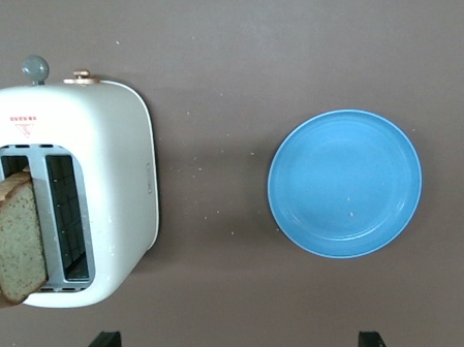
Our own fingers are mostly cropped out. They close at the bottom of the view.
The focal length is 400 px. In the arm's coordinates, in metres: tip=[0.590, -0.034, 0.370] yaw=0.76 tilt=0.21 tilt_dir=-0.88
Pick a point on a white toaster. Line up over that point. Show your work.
White toaster: at (81, 131)
Going straight down, the gripper lands at: (262, 151)
Error right in the image: about -0.159 m
Error up in the image: about 0.055 m
Image right, in the arm's axes = (cos(yaw), sin(yaw)) = (cos(0.76), sin(0.76)) = (0.725, 0.689)
Image up, in the arm's axes = (-sin(yaw), cos(yaw)) = (-0.689, 0.725)
Move = error right * image right + error up * image up = -0.159 * (0.725, 0.689) + 0.055 * (-0.689, 0.725) = (-0.153, -0.070) m
Target = tip + move = (0.590, -0.034) + (-0.153, -0.070) = (0.437, -0.104) m
Distance to move = sqrt((-0.153)^2 + (-0.070)^2) = 0.168 m
Already lined up (within 0.02 m)? 0.168 >= 0.02, so no
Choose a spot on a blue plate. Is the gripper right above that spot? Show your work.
Blue plate: at (344, 178)
Going straight down, the gripper lands at: (262, 151)
Error right in the image: about 0.108 m
Error up in the image: about -0.036 m
Image right, in the arm's axes = (cos(yaw), sin(yaw)) = (cos(0.76), sin(0.76)) = (0.725, 0.689)
Image up, in the arm's axes = (-sin(yaw), cos(yaw)) = (-0.689, 0.725)
Move = error right * image right + error up * image up = 0.108 * (0.725, 0.689) + (-0.036) * (-0.689, 0.725) = (0.103, 0.048) m
Target = tip + move = (0.590, -0.034) + (0.103, 0.048) = (0.693, 0.014) m
Distance to move = sqrt(0.103^2 + 0.048^2) = 0.114 m
Lined up (within 0.02 m)? 0.114 >= 0.02, so no
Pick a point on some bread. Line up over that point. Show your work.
Bread: at (2, 245)
Going straight down, the gripper lands at: (262, 151)
Error right in the image: about -0.215 m
Error up in the image: about -0.032 m
Image right, in the arm's axes = (cos(yaw), sin(yaw)) = (cos(0.76), sin(0.76)) = (0.725, 0.689)
Image up, in the arm's axes = (-sin(yaw), cos(yaw)) = (-0.689, 0.725)
Move = error right * image right + error up * image up = -0.215 * (0.725, 0.689) + (-0.032) * (-0.689, 0.725) = (-0.134, -0.171) m
Target = tip + move = (0.590, -0.034) + (-0.134, -0.171) = (0.456, -0.205) m
Distance to move = sqrt((-0.134)^2 + (-0.171)^2) = 0.217 m
Already lined up (within 0.02 m)? 0.217 >= 0.02, so no
